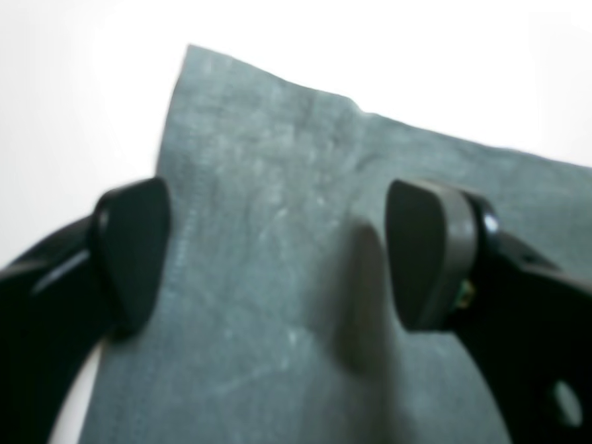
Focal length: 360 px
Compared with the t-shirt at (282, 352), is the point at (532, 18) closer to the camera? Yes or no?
no
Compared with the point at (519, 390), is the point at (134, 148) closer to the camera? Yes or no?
no
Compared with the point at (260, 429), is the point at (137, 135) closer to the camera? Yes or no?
no
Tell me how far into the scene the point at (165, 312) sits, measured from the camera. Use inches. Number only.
4.0
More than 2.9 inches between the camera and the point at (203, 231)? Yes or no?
yes
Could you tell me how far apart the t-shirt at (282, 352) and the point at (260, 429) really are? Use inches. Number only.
0.9
